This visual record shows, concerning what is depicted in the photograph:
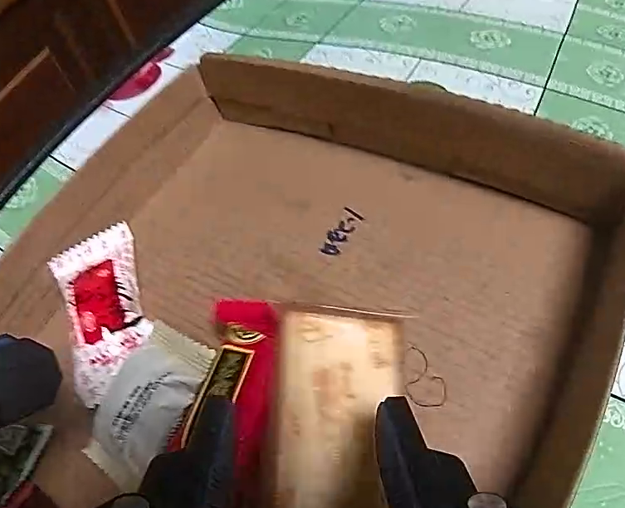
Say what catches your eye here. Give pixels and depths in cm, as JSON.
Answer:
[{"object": "cardboard tray", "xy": [610, 289], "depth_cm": 13.5}]

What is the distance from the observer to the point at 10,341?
0.10 metres

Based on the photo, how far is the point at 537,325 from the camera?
152 mm

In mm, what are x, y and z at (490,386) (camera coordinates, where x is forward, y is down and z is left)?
(143, 39, -54)

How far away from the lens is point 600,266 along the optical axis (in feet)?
0.51

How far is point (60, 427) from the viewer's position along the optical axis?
6.49 inches

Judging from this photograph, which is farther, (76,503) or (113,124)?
(113,124)

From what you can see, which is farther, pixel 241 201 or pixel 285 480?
pixel 241 201

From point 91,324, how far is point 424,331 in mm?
113

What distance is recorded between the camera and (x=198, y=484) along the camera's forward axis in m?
0.08

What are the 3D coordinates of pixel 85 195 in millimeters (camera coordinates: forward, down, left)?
(206, -26, 98)

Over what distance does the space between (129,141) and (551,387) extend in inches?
7.70

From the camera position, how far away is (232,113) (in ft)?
0.81

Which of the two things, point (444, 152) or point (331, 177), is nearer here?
point (444, 152)

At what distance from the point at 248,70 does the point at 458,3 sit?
0.528 feet

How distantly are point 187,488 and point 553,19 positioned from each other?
1.006 ft

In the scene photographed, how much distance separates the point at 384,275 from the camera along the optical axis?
175 mm

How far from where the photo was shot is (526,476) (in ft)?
0.41
